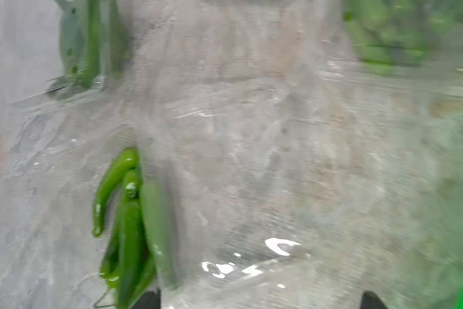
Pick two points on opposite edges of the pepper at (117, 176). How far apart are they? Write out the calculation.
True size ≈ 8.8 cm
Opposite edges: (93, 221), (133, 147)
Size in the image = √((133 - 93)² + (221 - 147)²) = 84 px
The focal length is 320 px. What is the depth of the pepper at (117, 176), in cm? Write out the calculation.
Depth = focal length · true size / size in the image = 320 · 8.8 / 84 = 33.5 cm
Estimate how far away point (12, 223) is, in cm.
39.6
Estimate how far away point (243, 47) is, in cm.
34.0
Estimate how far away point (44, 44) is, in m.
0.433
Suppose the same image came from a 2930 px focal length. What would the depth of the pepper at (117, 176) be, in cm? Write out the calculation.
Depth = focal length · true size / size in the image = 2930 · 8.8 / 84 = 307.0 cm
